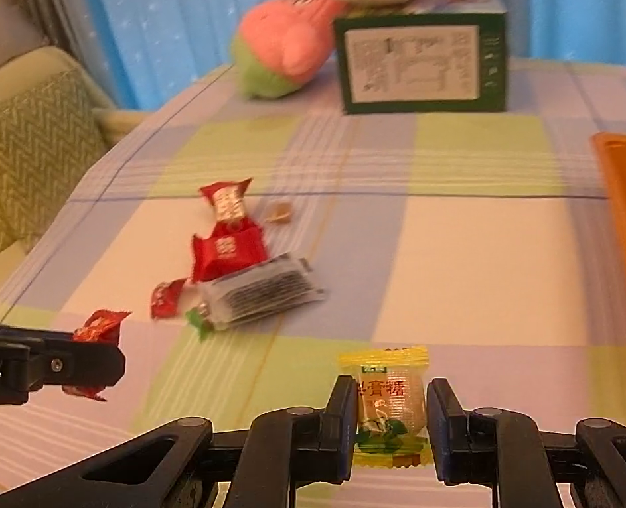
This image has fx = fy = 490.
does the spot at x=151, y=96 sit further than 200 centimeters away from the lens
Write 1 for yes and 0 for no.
0
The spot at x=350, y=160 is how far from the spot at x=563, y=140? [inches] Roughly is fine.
about 9 inches
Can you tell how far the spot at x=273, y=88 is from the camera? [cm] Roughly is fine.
about 67 centimeters
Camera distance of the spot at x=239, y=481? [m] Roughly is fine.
about 0.07 meters
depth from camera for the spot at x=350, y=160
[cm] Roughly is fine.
about 52 centimeters
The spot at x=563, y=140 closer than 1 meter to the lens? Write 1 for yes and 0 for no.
1
